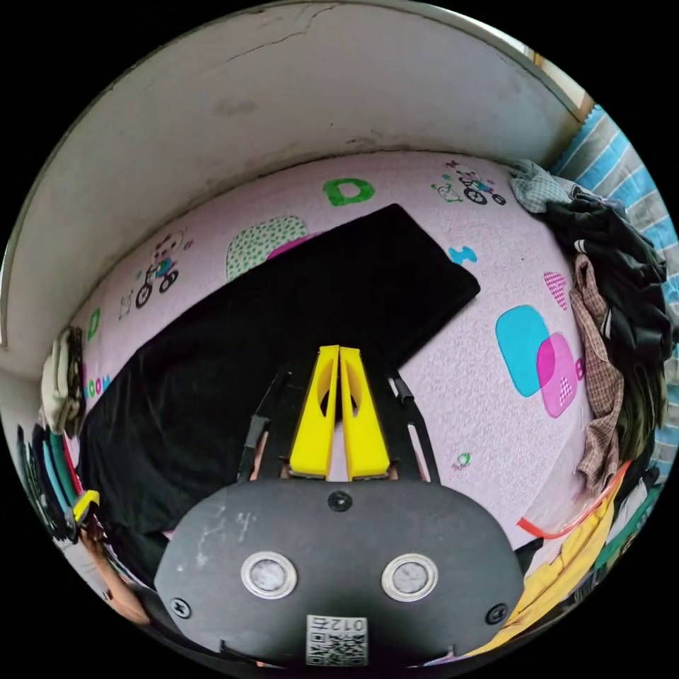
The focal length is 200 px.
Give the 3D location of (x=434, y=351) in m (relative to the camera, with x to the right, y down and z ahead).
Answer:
(0.122, 0.007, 0.246)

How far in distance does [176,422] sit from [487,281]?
54.2 cm

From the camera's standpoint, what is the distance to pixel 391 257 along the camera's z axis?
0.28 meters

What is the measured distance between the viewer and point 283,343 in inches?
9.61

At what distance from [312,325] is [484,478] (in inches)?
12.37

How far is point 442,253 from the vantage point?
28.3cm

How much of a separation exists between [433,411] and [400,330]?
11.0 centimetres

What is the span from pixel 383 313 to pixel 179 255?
1.437ft

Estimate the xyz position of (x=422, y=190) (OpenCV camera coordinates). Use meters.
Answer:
(0.175, -0.335, 0.333)

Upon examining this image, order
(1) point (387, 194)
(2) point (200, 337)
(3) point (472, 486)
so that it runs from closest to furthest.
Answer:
(3) point (472, 486) < (2) point (200, 337) < (1) point (387, 194)

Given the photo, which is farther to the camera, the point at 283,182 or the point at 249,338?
the point at 283,182

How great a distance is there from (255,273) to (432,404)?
31.4 centimetres

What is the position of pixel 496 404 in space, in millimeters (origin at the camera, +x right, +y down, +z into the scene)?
(219, 82, 225)

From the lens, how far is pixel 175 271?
309mm

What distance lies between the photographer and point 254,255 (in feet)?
0.99

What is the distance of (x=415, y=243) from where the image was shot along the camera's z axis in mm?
287

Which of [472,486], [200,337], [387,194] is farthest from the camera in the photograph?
[387,194]

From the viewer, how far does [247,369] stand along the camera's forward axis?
0.24m

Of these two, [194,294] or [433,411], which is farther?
[194,294]

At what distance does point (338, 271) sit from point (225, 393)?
226 millimetres

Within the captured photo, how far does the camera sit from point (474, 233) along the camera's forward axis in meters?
0.30

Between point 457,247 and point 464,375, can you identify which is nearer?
point 464,375

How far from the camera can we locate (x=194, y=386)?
23.4cm
